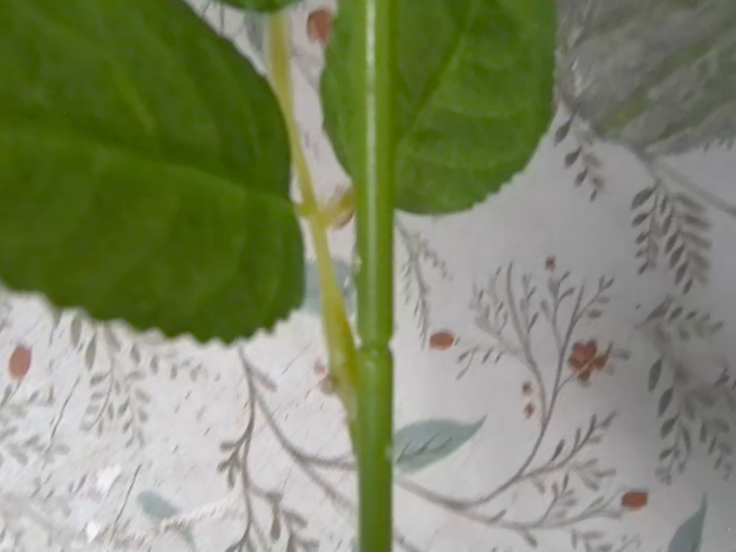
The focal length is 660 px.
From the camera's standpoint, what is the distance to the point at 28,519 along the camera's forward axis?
0.664 ft

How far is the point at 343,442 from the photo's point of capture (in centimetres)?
21.5

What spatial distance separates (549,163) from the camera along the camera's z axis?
22.6 centimetres

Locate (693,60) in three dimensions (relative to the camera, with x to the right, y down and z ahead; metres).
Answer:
(0.084, -0.052, 0.166)

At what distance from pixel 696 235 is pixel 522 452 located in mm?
96

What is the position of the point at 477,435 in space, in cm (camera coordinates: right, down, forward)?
(3.7, 5.0, 22.1)

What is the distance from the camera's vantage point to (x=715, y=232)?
0.235 m

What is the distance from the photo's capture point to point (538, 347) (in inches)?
8.84

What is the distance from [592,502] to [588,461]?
0.013m

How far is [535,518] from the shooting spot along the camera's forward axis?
8.77 inches

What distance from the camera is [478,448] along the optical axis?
0.221m

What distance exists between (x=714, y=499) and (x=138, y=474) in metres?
0.197

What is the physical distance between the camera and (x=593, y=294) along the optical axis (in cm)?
22.8

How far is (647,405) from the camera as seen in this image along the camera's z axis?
0.752 feet

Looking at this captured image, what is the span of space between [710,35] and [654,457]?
0.136 metres

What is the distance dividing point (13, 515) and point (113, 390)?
0.044 m

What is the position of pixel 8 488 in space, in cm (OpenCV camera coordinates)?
(-10.8, 6.0, 20.2)
